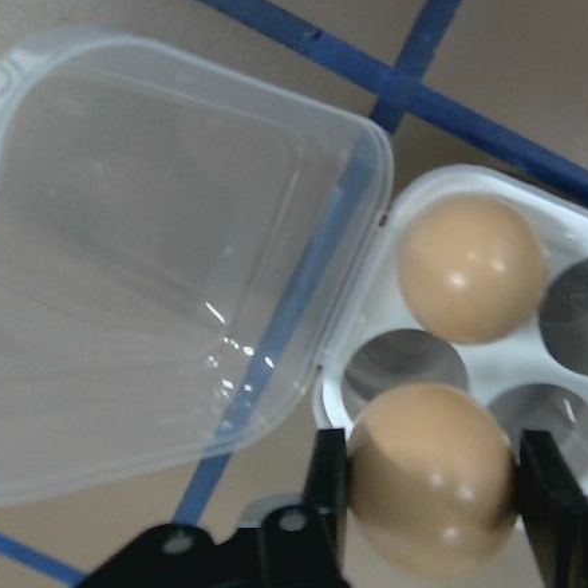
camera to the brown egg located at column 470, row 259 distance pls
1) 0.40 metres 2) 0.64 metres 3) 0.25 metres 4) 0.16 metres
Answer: 4) 0.16 metres
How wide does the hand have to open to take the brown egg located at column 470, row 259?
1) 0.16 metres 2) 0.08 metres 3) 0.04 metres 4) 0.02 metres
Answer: 3) 0.04 metres
